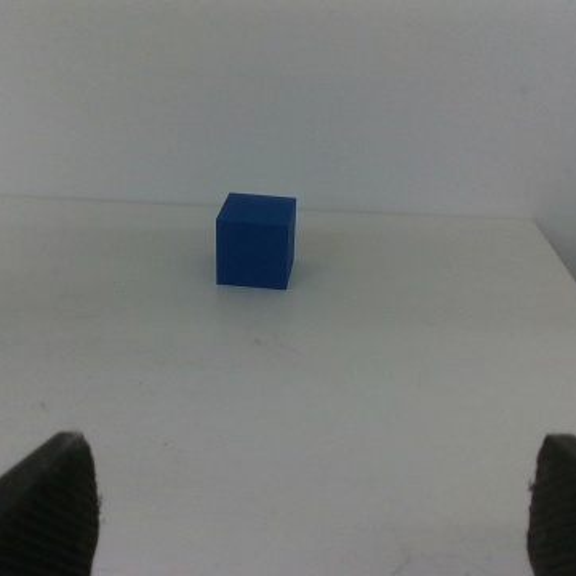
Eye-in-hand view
From where the picture was taken, the blue cube at [256, 216] is about 49cm away.
Edge to edge, the blue cube at [256, 216] spans 5cm.
